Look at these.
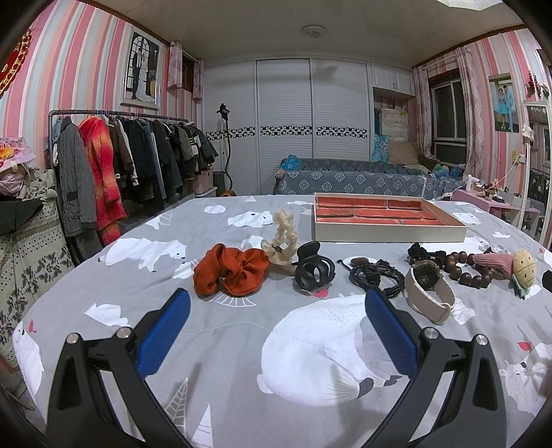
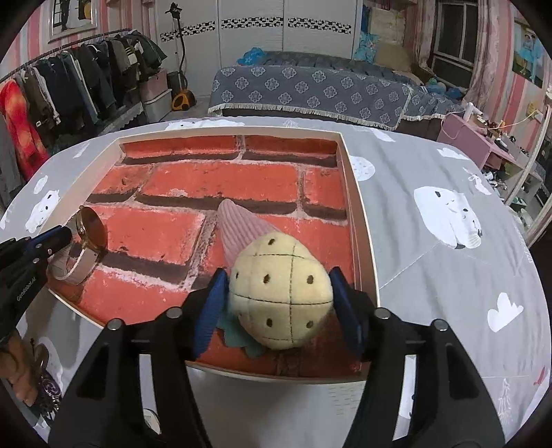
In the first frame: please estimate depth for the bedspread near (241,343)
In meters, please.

0.17

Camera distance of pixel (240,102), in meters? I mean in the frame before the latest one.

3.18

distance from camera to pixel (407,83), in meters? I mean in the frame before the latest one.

2.67

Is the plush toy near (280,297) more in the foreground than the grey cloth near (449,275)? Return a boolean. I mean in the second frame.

True

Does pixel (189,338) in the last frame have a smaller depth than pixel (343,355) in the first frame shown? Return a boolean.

True

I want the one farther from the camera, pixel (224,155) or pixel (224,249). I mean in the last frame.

pixel (224,155)

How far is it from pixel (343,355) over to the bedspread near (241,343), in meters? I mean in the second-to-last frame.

0.09

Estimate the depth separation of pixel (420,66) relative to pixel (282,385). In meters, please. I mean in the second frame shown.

1.75

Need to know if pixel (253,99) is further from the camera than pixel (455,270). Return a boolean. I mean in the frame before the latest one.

True

